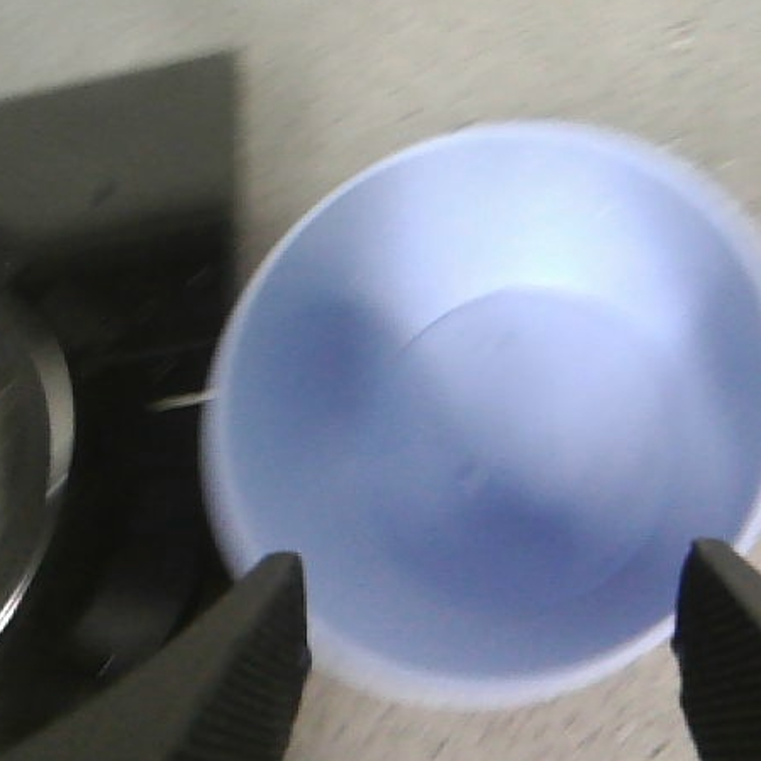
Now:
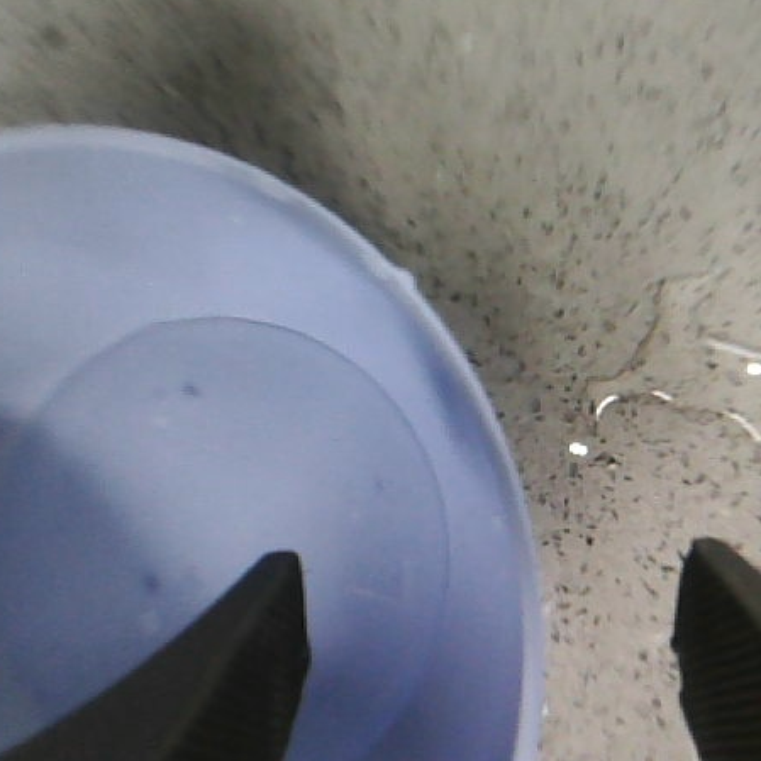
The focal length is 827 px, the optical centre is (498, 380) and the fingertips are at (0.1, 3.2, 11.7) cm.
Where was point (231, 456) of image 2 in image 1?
[531, 386]
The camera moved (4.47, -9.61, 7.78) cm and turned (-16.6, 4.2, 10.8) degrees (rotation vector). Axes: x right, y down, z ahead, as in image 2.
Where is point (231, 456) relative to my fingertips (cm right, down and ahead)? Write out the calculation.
In image 1: (531, 386)
Lens distortion: small
Without the rotation = (531, 386) rotated by (16.6, -4.2, -10.8) degrees = (448, 141)
Parallax in y = 141 - 456 = -315 px
Pixels from centre = 141 - 380 = -239 px
Depth = (focal length * move down - pixels from centre * move ahead) / parallax = (827 * (-9.61) - (-239) * 7.78) / (-315) = (-7947.47 - (-1859.42)) / (-315) = -6088.05 / (-315) = 19.3 cm
Right of the camera = (x - centre x) * depth / focal length = (231 - 498) * 19.3 / 827 = -6.2 cm
Down from the camera = (y - centre y) * depth / focal length = (456 - 380) * 19.3 / 827 = 1.8 cm
From the fingertips = (right, down, depth) - fingertips = (-6.2, 1.8, 19.3) - (0.1, 3.2, 11.7) = (-6.3, -1.4, 7.6) cm
Between the fingers? no
